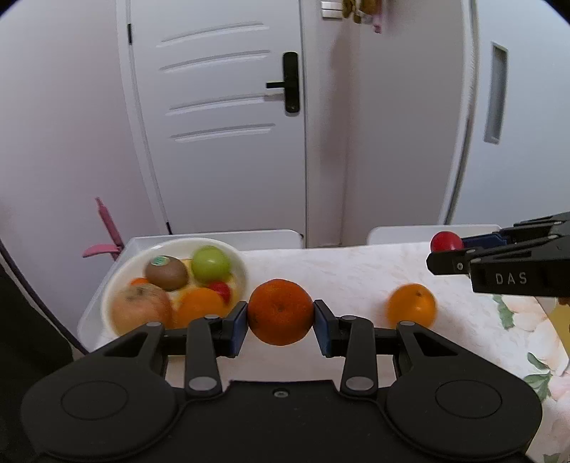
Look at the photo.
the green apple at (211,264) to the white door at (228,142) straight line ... 964 mm
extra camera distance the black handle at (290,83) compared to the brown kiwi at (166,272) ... 634 mm
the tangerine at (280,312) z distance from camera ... 128 mm
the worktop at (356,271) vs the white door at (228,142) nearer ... The worktop
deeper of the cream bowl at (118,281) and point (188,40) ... Point (188,40)
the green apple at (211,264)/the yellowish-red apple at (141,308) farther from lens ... The green apple
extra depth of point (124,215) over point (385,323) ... 755 mm
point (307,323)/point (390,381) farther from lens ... Point (390,381)
